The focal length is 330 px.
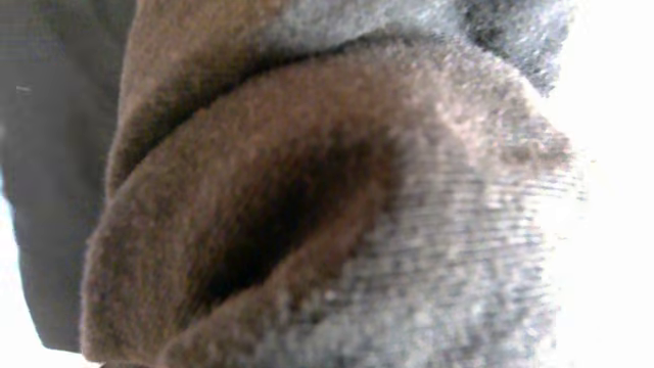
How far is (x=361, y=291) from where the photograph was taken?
4.7 centimetres

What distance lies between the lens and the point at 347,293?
47 millimetres
